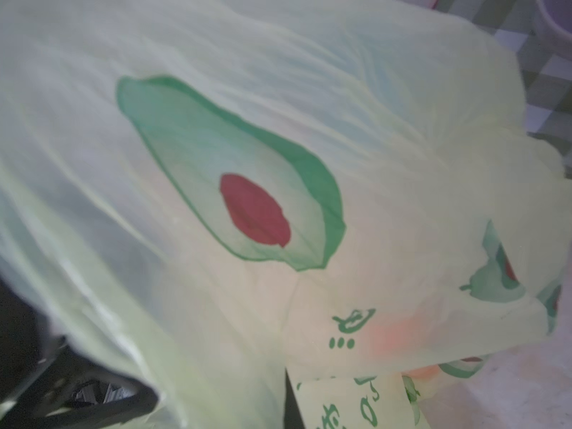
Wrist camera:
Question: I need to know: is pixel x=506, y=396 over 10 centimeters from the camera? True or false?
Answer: True

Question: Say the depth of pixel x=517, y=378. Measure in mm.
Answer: Roughly 221 millimeters

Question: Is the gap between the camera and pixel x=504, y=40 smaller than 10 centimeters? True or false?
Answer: False

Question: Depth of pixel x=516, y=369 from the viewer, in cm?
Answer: Roughly 22 centimeters

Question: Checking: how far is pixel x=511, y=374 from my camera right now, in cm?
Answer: Roughly 22 centimeters

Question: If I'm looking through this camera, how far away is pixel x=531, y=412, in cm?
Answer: Roughly 22 centimeters

